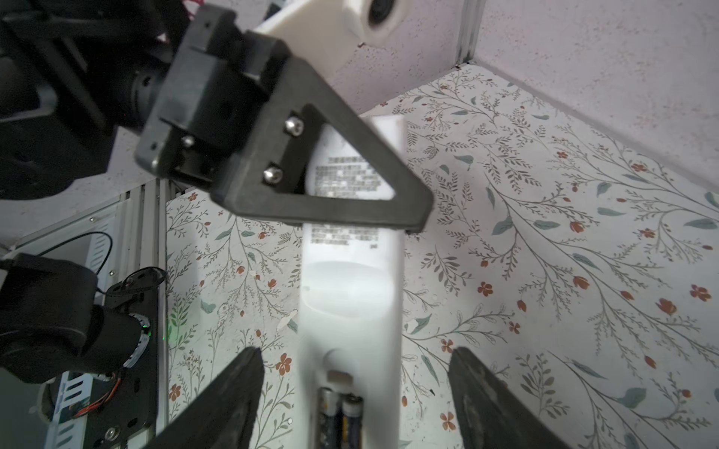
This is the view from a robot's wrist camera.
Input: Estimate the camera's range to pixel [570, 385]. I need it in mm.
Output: 240 millimetres
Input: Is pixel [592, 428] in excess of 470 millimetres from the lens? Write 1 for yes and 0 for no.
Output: 0
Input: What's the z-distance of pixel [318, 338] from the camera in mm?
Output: 110 millimetres
